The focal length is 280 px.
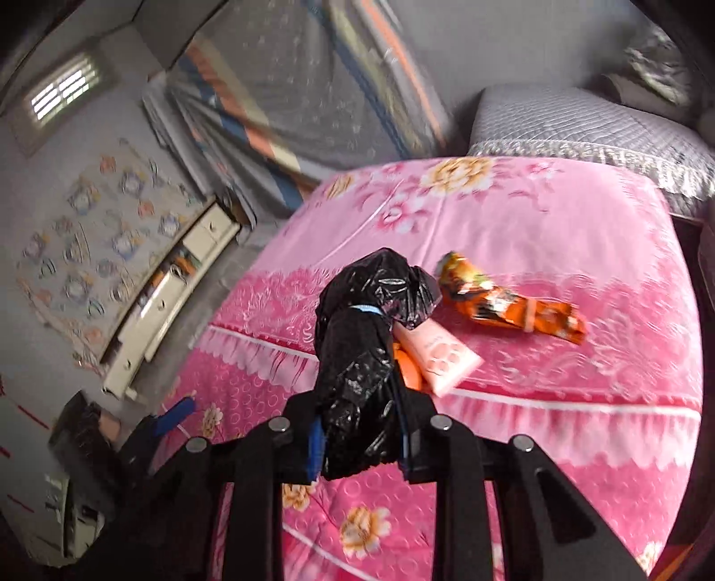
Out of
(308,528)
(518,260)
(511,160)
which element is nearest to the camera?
(308,528)

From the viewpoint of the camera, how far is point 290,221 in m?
0.57

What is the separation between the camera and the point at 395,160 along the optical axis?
1295 mm

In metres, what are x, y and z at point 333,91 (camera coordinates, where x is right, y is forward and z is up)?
(-0.123, 1.064, 1.057)

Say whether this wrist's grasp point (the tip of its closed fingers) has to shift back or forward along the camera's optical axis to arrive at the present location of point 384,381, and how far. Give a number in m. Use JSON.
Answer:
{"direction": "back", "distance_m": 0.035}

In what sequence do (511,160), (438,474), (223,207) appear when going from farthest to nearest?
(223,207), (511,160), (438,474)

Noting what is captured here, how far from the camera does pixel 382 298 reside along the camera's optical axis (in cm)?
12.9

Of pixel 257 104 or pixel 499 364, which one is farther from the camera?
pixel 257 104

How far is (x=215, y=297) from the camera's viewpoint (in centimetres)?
197.8

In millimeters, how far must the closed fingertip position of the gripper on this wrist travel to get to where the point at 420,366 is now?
121

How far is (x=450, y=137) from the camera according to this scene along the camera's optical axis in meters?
1.14

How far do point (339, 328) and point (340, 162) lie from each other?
155.5 centimetres

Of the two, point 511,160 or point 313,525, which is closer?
point 313,525

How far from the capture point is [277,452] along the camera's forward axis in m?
0.07

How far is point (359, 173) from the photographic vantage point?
56.0 cm

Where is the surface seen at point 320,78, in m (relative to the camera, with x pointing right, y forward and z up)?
(-0.184, 1.011, 1.115)

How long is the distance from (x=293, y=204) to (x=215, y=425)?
1.80m

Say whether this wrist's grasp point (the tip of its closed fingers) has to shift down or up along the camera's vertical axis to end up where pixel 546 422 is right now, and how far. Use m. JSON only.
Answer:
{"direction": "down", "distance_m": 0.055}

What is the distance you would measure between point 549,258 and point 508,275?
0.176 ft

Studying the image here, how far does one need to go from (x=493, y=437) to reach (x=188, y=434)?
395 mm

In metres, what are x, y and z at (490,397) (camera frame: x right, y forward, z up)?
(0.110, 0.199, -0.077)

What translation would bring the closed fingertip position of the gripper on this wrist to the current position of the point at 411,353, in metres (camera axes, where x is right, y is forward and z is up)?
(0.047, 0.114, -0.008)

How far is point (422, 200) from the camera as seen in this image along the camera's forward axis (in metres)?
0.40

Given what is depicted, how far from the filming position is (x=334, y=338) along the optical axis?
0.360 feet

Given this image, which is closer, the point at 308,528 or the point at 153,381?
the point at 308,528

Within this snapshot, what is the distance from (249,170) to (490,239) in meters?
1.94

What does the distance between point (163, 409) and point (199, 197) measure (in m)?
2.41
